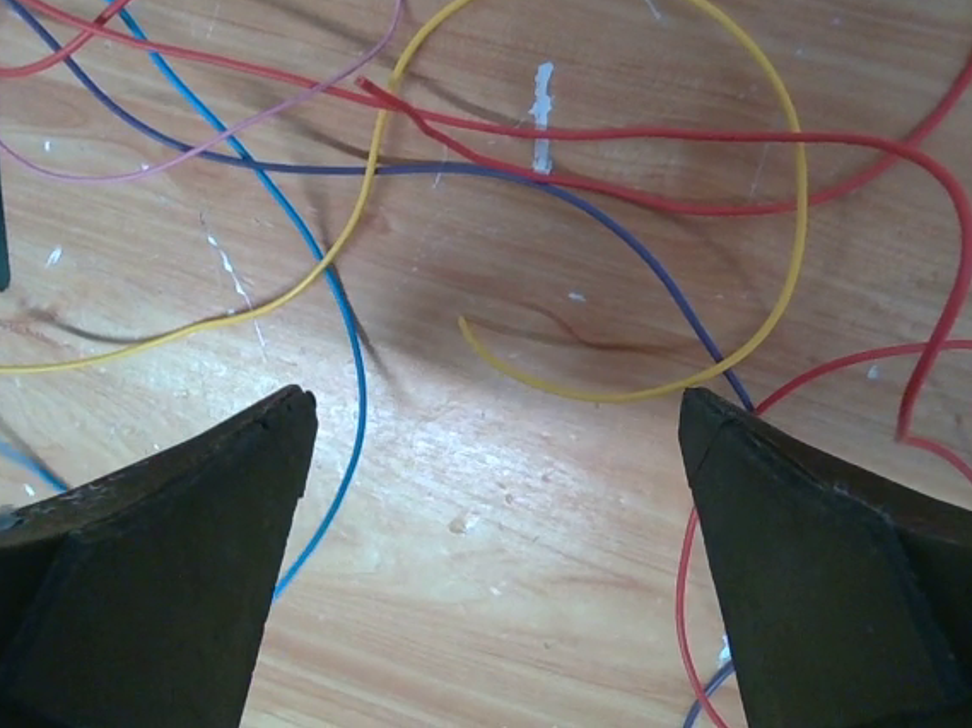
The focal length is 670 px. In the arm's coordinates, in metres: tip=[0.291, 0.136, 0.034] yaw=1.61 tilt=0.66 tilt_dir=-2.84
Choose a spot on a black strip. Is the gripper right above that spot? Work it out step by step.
Black strip: pixel (0, 260)
Where the gripper would land: (489, 374)
Gap right in the image ≈ -0.143 m
Gap up in the image ≈ 0.025 m
Image right, in the arm's axes = (cos(yaw), sin(yaw)) = (cos(1.61), sin(1.61)) = (-0.039, 0.999)
Image up, in the arm's axes = (-sin(yaw), cos(yaw)) = (-0.999, -0.039)
Move = gap right · image right + gap up · image up = -0.143 · (-0.039, 0.999) + 0.025 · (-0.999, -0.039) = (-0.019, -0.144) m
Goal = tip + move = (0.291, 0.136) + (-0.019, -0.144) = (0.272, -0.008) m
Length of the move = √((-0.019)² + (-0.144)²) = 0.145 m
Lined up (within 0.02 m)? 0.145 ≥ 0.02, so no
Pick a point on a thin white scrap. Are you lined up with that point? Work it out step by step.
Thin white scrap: pixel (544, 101)
Where the gripper would land: (489, 374)
Gap right in the image ≈ 0.014 m
Gap up in the image ≈ 0.066 m
Image right, in the arm's axes = (cos(yaw), sin(yaw)) = (cos(1.61), sin(1.61)) = (-0.039, 0.999)
Image up, in the arm's axes = (-sin(yaw), cos(yaw)) = (-0.999, -0.039)
Move = gap right · image right + gap up · image up = 0.014 · (-0.039, 0.999) + 0.066 · (-0.999, -0.039) = (-0.066, 0.011) m
Goal = tip + move = (0.291, 0.136) + (-0.066, 0.011) = (0.225, 0.147) m
Length of the move = √((-0.066)² + 0.011²) = 0.067 m
Lined up (within 0.02 m)? 0.067 ≥ 0.02, so no
